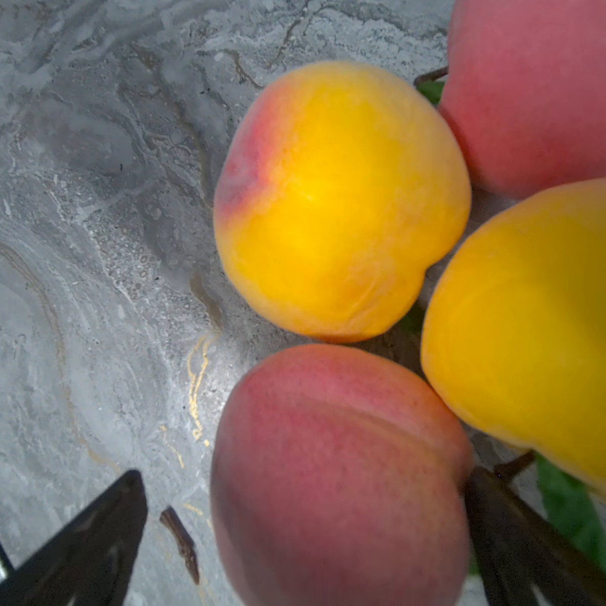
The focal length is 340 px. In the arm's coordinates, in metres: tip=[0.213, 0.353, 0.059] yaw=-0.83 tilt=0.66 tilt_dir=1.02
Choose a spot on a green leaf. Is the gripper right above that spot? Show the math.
Green leaf: at (571, 512)
Where the gripper would land: (310, 490)
Offset right in the picture ≈ 0.066 m
Offset up in the picture ≈ -0.001 m
Picture right, in the arm's axes = (cos(yaw), sin(yaw)) = (cos(-0.83), sin(-0.83)) = (0.675, -0.738)
Picture up, in the arm's axes = (-sin(yaw), cos(yaw)) = (0.738, 0.675)
Move = offset right * picture right + offset up * picture up = 0.066 * (0.675, -0.738) + (-0.001) * (0.738, 0.675) = (0.044, -0.049) m
New position = tip + move = (0.213, 0.353) + (0.044, -0.049) = (0.257, 0.304) m
Distance to move = sqrt(0.044^2 + (-0.049)^2) = 0.066 m
Lined up (within 0.02 m)? 0.066 >= 0.02, so no
